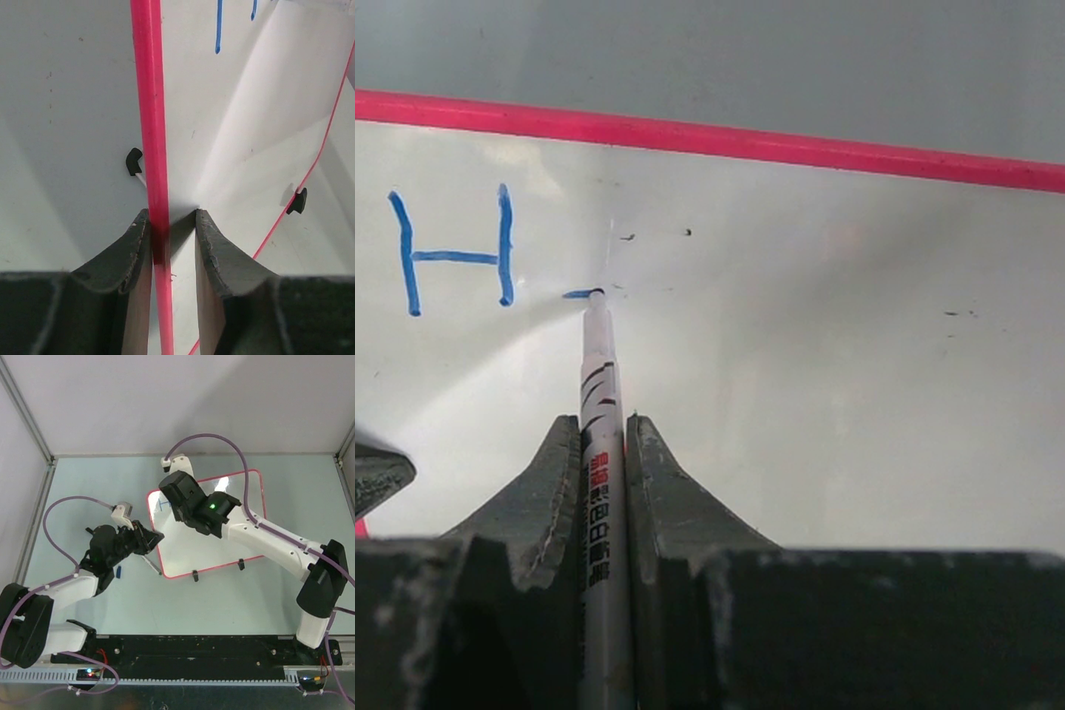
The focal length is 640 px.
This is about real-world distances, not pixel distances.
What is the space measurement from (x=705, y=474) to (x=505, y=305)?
4.21 inches

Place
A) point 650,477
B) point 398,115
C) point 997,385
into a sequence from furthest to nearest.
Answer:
1. point 997,385
2. point 398,115
3. point 650,477

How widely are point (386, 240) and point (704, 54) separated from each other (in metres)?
0.294

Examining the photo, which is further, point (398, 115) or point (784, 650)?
point (398, 115)

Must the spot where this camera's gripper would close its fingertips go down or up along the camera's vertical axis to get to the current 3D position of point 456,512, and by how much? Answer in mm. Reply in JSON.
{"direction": "down", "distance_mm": 46}

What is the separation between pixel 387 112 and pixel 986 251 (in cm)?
16.3

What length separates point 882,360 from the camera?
217 mm

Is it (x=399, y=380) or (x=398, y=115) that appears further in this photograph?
(x=399, y=380)

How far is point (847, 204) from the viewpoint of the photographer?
17.6cm

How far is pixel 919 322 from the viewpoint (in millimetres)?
208

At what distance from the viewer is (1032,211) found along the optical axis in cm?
18.5

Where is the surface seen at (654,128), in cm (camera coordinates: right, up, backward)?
(-1.4, 5.5, -15.5)

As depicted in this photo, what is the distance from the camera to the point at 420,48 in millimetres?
356

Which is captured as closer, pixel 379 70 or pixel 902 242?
pixel 902 242

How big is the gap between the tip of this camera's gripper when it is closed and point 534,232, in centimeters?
6.0

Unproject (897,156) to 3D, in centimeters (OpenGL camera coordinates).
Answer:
(4.6, 5.0, -16.9)

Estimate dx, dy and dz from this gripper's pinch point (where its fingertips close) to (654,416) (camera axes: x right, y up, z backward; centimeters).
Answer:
(0.4, -0.4, -7.5)

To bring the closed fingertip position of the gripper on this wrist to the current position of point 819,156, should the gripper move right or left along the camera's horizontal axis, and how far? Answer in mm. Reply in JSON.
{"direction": "right", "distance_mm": 51}

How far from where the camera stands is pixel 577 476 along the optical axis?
0.105 m

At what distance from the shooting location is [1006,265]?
0.197 meters

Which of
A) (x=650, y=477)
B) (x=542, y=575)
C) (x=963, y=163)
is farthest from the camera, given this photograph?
(x=963, y=163)

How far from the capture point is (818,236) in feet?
0.595

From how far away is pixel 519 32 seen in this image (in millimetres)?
370

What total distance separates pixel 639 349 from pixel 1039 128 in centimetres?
36.9

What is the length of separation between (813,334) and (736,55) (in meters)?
0.267

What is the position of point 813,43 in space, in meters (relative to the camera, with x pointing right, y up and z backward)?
(0.064, 0.196, -0.415)

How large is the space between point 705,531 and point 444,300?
129 mm
